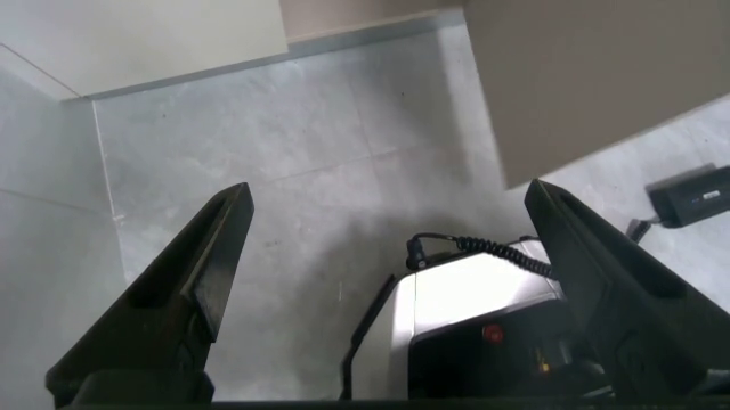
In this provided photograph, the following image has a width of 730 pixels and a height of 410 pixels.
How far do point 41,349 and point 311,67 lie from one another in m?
0.707

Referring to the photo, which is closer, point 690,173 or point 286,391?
point 286,391

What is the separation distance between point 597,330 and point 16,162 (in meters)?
0.736

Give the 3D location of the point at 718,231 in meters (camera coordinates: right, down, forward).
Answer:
(0.842, 0.055, 0.857)

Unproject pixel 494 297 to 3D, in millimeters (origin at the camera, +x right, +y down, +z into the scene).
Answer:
(198, 133, 551)

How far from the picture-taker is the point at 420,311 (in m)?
0.541

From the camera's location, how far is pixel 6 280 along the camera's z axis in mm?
478

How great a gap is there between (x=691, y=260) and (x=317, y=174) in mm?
888

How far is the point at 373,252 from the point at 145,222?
477 mm

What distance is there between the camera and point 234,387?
0.730 m

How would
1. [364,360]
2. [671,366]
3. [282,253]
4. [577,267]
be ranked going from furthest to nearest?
[282,253], [364,360], [577,267], [671,366]

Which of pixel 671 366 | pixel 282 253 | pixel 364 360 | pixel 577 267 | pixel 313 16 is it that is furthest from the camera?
pixel 282 253

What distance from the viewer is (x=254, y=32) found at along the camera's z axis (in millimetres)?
644

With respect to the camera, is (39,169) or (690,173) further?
(690,173)

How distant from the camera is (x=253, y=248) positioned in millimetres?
769

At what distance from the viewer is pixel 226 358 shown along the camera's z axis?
73.5cm

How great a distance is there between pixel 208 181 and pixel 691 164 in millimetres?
1131

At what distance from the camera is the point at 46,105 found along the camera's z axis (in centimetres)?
63.5

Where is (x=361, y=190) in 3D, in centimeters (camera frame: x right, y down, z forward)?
(-0.3, -4.0, 81.2)

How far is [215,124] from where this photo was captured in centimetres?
80.8

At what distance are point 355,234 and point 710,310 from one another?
28.42 inches

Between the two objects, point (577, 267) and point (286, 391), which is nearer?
point (577, 267)

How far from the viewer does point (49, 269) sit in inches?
21.83
